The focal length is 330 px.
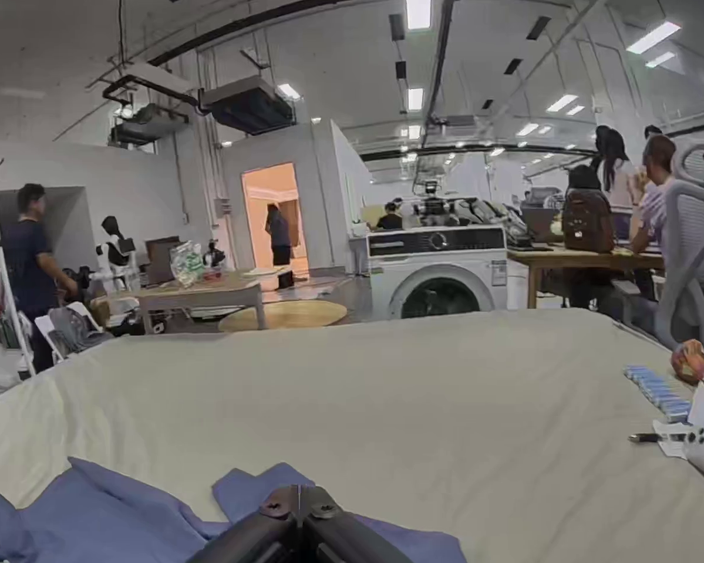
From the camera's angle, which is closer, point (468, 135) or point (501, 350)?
point (501, 350)

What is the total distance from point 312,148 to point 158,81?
309.0cm

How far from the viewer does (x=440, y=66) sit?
4.993 metres

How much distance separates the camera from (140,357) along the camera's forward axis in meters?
0.933

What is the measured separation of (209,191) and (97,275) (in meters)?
3.099

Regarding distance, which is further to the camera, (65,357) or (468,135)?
(468,135)

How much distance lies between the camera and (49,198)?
3.493 meters

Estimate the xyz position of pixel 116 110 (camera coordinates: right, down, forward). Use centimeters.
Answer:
(-376.9, -317.3, 431.4)

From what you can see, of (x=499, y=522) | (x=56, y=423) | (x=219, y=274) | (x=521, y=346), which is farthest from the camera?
(x=219, y=274)

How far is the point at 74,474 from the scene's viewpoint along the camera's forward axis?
33.0 cm

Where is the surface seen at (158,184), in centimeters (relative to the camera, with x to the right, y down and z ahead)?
(-340.7, -191.9, 529.6)

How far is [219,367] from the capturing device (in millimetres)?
792

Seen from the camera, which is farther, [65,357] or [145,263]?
[145,263]

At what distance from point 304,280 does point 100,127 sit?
478.6cm

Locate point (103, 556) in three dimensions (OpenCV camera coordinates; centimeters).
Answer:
(-26.3, 29.0, 19.9)

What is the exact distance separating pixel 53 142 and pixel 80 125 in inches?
53.43

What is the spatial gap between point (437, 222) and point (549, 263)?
50.22 inches

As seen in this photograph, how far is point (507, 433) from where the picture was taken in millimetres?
420

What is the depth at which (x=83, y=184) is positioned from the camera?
3.772 m

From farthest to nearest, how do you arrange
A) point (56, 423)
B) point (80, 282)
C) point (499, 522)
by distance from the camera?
1. point (80, 282)
2. point (56, 423)
3. point (499, 522)

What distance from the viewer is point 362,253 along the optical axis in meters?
6.282

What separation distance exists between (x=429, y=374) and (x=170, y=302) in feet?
4.115

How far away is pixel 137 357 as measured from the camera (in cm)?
93.6
